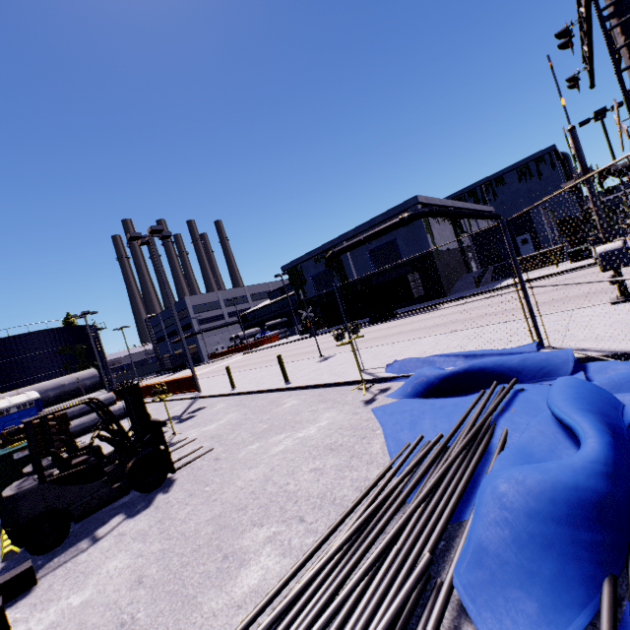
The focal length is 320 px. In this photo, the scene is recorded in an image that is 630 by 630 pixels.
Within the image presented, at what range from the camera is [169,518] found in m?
5.13

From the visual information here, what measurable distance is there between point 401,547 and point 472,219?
48493 millimetres

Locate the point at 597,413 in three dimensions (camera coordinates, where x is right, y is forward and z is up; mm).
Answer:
(3097, 3459, -1086)

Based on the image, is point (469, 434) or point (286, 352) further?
point (286, 352)

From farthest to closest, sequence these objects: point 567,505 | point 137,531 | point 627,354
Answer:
point 627,354
point 137,531
point 567,505

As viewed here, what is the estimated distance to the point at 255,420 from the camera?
366 inches

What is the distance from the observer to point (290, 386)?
1195 cm

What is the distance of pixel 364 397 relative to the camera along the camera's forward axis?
823 centimetres

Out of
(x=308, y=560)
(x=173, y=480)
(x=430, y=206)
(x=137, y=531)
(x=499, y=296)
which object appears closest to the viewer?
(x=308, y=560)

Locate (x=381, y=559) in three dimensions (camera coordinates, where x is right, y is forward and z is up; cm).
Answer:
(59, 282, -219)

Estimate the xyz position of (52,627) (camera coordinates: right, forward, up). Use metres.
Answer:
(-2.93, 3.51, -3.49)

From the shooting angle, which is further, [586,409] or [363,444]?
[363,444]

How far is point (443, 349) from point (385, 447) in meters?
5.73

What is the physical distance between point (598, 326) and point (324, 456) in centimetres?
716

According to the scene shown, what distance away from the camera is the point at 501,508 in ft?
8.29

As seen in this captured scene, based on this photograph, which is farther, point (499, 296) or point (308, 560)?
point (499, 296)

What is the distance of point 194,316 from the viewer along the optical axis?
69.9 meters

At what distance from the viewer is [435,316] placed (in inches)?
842

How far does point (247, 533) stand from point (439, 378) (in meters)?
4.40

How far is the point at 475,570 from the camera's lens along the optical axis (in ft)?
7.70

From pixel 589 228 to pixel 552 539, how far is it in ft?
340

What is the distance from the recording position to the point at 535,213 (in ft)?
122

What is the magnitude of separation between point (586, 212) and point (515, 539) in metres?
72.0
